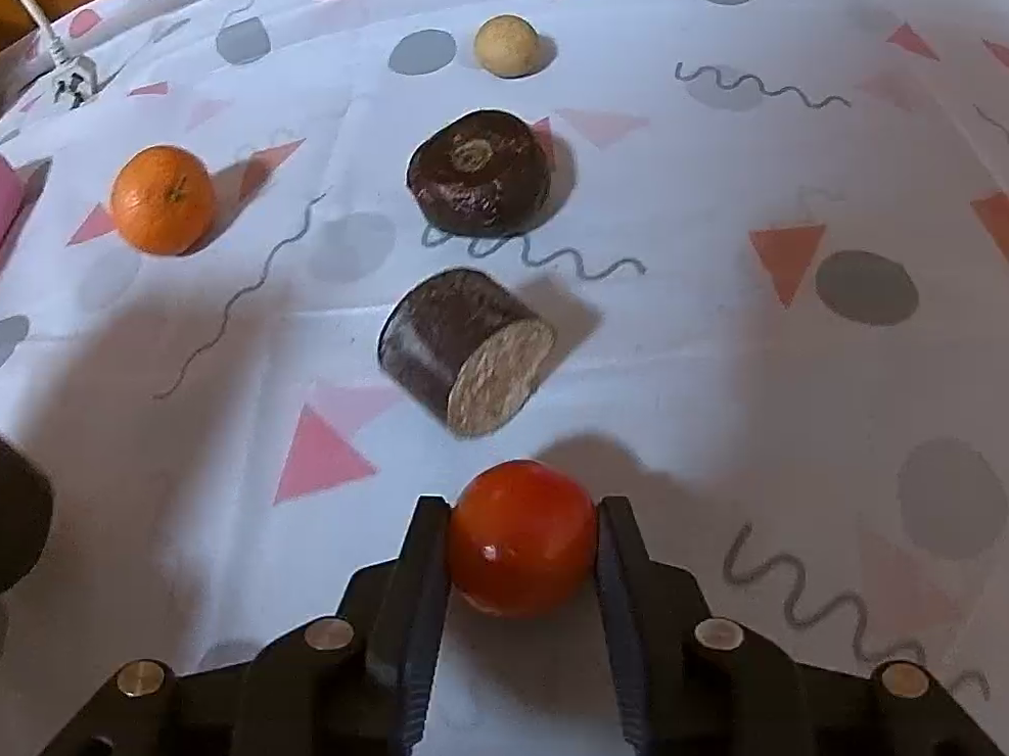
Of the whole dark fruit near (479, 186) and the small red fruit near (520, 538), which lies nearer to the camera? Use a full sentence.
Looking at the whole dark fruit near (479, 186) and the small red fruit near (520, 538), what sits nearer the lens is the small red fruit.

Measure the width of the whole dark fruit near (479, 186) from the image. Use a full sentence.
The width of the whole dark fruit near (479, 186) is 40 mm.

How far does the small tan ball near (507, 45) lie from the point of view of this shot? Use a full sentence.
Looking through the camera, the small tan ball near (507, 45) is about 224 mm away.

